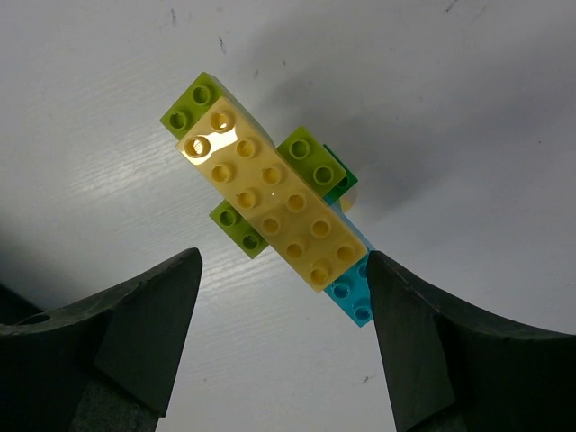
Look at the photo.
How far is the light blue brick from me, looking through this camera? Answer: 17.6 cm.
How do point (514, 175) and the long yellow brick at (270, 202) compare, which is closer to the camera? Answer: The long yellow brick at (270, 202).
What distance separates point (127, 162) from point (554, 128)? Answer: 30.2 cm.
